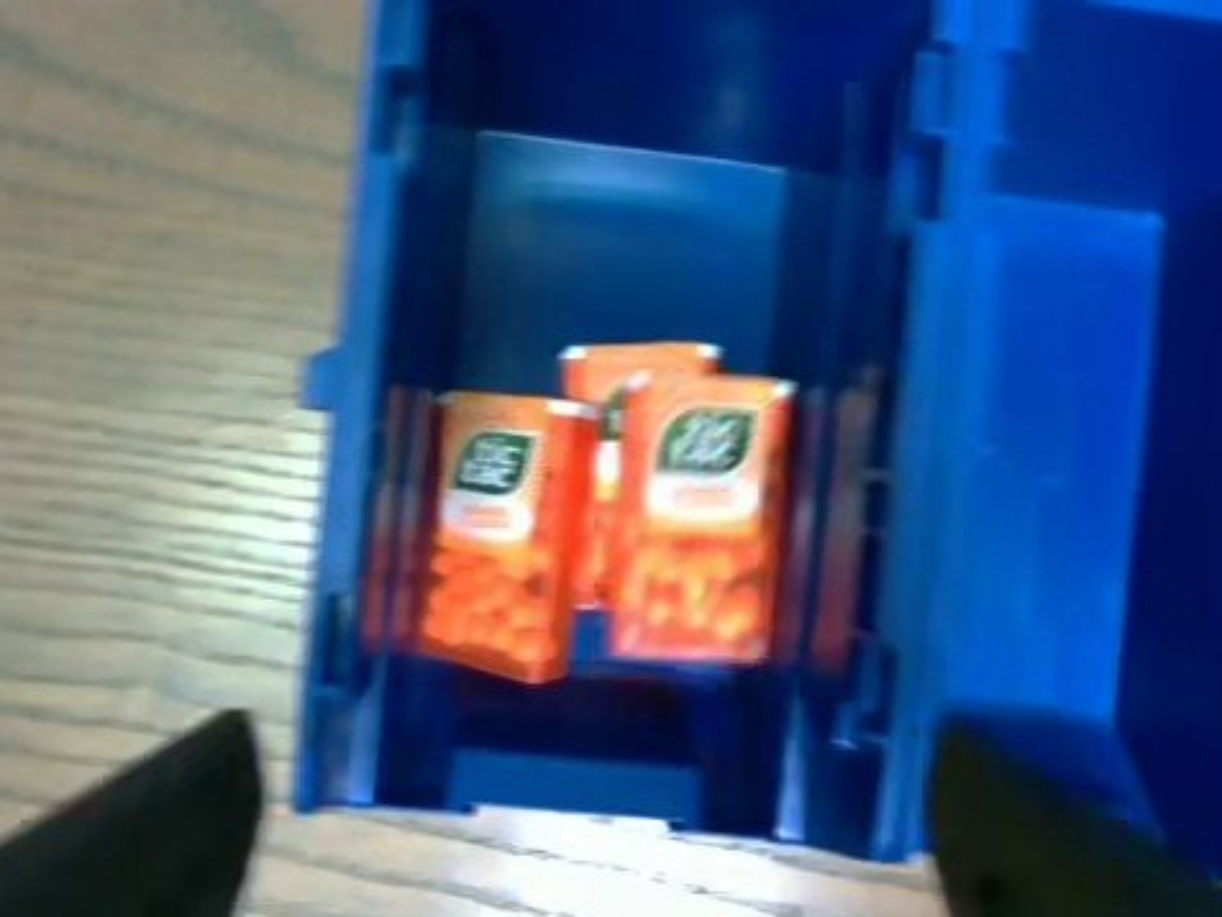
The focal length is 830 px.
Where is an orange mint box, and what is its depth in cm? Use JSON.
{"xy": [518, 439], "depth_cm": 18.1}
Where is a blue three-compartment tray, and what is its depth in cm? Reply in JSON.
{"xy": [1031, 219], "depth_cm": 22.1}
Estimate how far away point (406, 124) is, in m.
0.132
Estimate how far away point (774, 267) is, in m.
0.217
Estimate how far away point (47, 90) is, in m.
0.210
